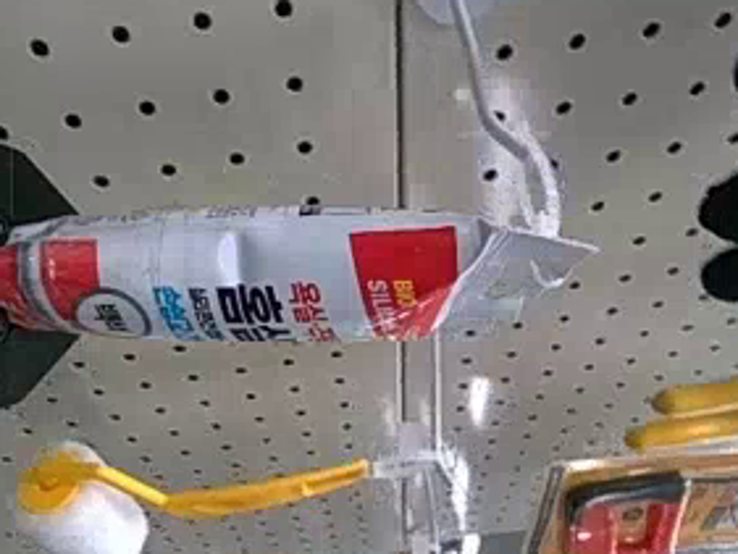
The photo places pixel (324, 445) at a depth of 41 centimeters.
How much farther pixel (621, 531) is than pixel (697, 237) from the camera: 9 centimeters.
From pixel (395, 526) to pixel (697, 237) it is 37 centimeters.
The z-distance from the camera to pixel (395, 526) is 54 centimeters.
